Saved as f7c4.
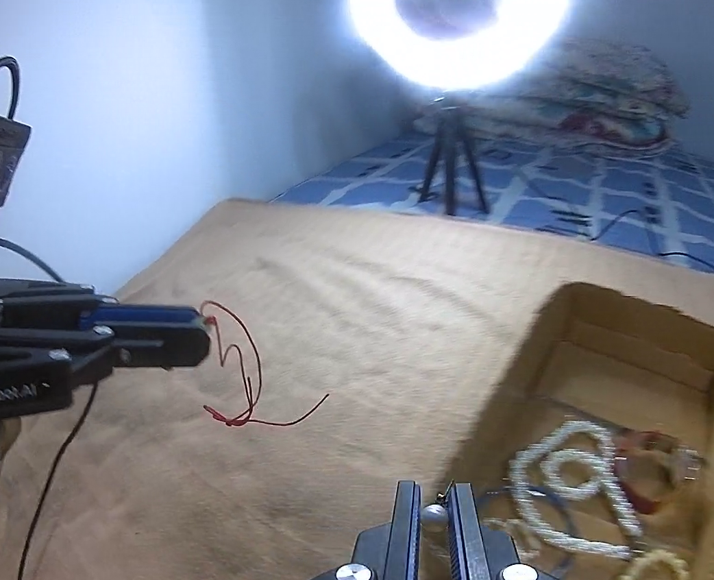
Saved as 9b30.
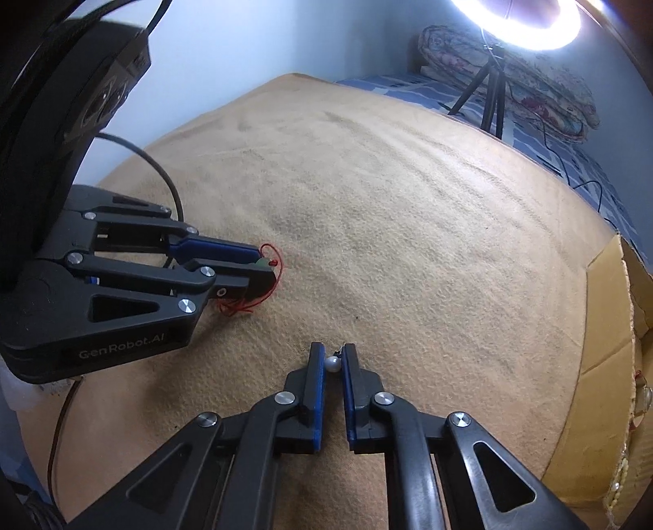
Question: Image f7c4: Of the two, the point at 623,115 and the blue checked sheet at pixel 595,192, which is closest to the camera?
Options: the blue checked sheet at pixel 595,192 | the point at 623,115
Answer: the blue checked sheet at pixel 595,192

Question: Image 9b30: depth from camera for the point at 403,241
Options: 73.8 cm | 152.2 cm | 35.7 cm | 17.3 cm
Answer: 17.3 cm

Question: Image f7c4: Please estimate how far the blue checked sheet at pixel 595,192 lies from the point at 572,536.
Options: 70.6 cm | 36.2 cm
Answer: 70.6 cm

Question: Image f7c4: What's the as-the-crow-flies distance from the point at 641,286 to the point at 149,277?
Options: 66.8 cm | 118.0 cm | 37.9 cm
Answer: 66.8 cm

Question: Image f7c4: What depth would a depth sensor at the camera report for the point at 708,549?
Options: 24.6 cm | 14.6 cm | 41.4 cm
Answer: 14.6 cm

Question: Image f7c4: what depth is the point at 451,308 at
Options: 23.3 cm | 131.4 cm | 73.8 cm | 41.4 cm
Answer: 41.4 cm

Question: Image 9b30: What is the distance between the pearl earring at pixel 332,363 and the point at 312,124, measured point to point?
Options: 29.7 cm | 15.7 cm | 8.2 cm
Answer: 29.7 cm

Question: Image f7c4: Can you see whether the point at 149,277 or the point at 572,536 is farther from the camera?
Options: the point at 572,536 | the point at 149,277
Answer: the point at 149,277

